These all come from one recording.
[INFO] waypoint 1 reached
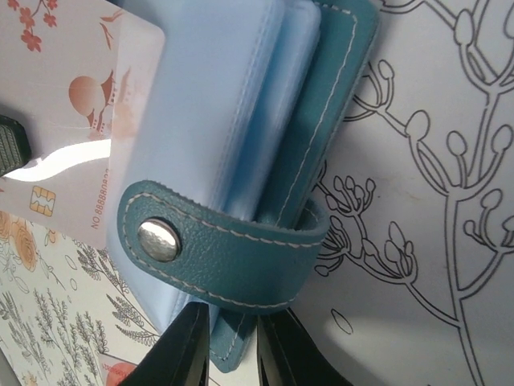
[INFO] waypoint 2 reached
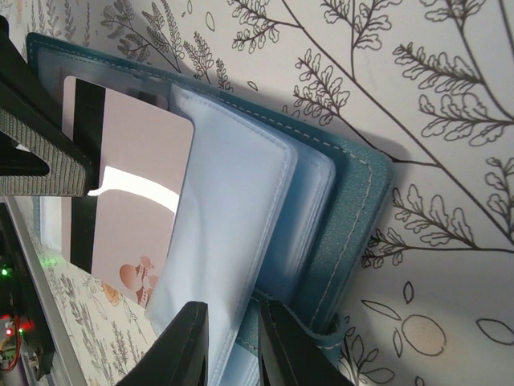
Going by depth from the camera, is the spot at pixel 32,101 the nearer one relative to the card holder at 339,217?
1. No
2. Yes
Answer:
1
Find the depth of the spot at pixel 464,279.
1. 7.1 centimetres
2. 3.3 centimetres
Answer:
1
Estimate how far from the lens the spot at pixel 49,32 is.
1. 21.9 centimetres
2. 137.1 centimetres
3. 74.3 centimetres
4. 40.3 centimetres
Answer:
1
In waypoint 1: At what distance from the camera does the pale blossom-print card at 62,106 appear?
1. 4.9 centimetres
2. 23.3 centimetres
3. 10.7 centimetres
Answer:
3
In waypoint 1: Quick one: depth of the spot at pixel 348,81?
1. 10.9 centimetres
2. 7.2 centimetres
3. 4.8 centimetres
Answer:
2
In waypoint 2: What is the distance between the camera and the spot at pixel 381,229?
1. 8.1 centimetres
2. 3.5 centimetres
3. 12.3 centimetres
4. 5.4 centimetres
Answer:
1
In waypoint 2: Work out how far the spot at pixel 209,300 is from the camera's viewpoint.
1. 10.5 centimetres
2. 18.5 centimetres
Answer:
1
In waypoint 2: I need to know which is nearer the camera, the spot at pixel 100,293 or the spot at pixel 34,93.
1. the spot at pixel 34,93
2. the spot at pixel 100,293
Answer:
1
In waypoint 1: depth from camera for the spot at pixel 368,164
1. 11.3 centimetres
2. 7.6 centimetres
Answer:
2
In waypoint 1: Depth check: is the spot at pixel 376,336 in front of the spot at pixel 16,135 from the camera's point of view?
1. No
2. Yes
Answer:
2
